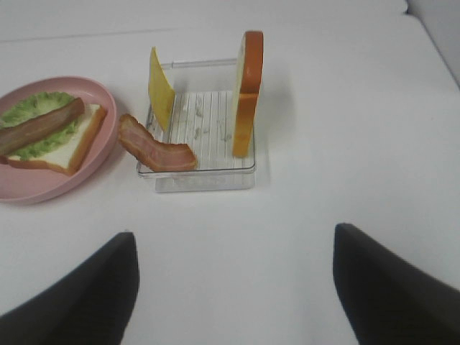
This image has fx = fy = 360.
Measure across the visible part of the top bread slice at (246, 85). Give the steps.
True span ≈ 14.5 cm
Opposite edges: (237, 156), (254, 31)
Apparent span = √((254 - 237)² + (156 - 31)²) = 126 px
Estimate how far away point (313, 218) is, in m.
0.39
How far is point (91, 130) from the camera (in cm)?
48.0
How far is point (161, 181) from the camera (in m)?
0.41
